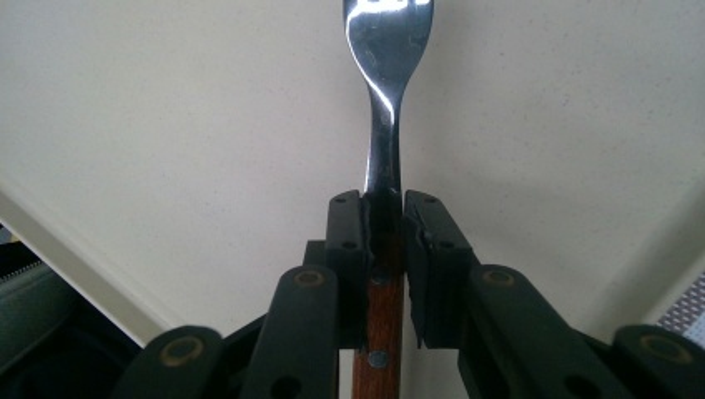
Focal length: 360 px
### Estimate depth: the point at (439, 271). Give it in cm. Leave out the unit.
7.3

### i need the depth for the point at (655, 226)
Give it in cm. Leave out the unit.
10.9

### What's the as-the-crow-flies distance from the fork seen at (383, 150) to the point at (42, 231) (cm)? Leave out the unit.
21.4

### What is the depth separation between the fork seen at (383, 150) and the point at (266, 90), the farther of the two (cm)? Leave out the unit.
5.9

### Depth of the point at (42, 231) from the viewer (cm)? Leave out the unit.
20.0

